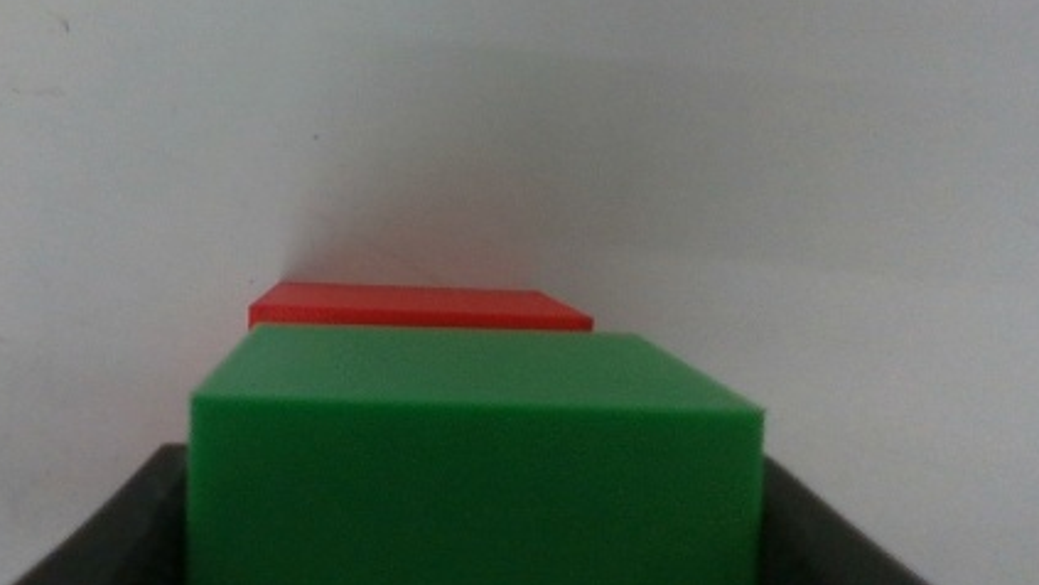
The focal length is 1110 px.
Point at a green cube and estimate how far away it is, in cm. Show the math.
Position in the image: (472, 514)
Edges: (190, 501), (760, 501)
Apparent size = 760 − 190 = 570 px
True size ≈ 5.2 cm
Distance from the camera = focal length × true size ÷ apparent size = 1110 × 5.2 ÷ 570 = 10.1 cm
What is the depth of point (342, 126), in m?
0.202
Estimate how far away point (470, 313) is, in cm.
18.5
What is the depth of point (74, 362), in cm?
19.9
